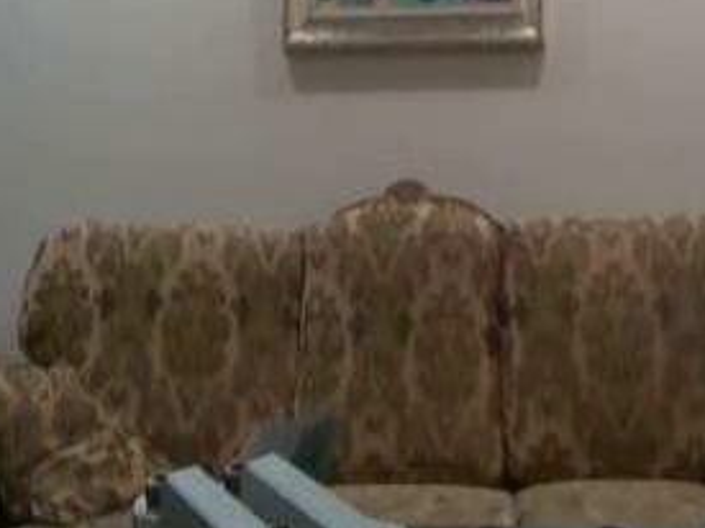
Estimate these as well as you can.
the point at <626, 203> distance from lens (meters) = 2.4
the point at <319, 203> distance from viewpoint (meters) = 2.5
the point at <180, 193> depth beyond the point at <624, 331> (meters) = 0.6
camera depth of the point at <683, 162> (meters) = 2.3
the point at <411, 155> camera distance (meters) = 2.5
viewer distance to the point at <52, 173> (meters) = 2.7
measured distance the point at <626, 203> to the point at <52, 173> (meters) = 1.7
